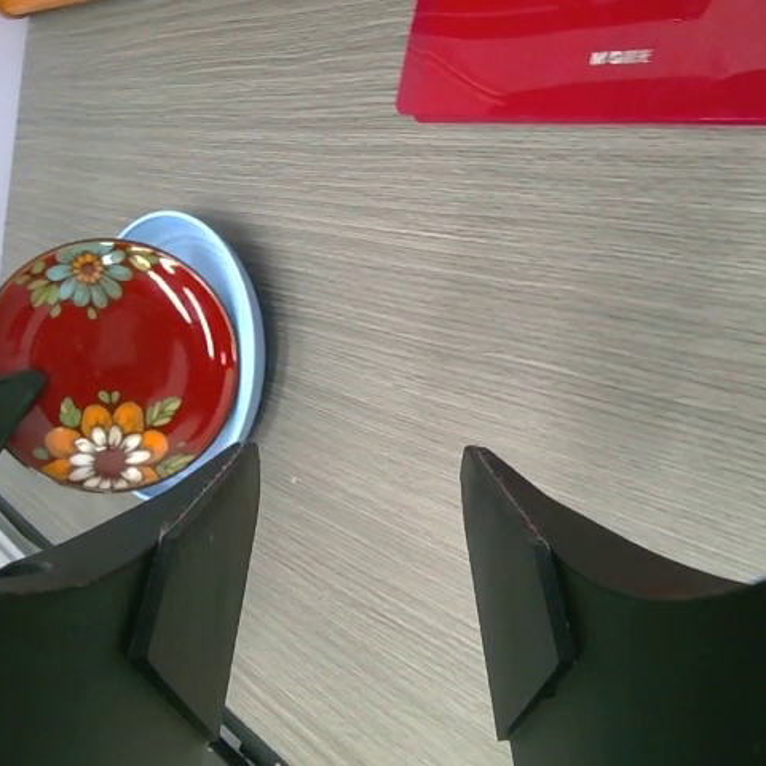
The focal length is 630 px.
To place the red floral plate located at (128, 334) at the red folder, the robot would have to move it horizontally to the right in the image.
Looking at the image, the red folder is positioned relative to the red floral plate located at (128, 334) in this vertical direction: up.
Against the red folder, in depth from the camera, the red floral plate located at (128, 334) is farther.
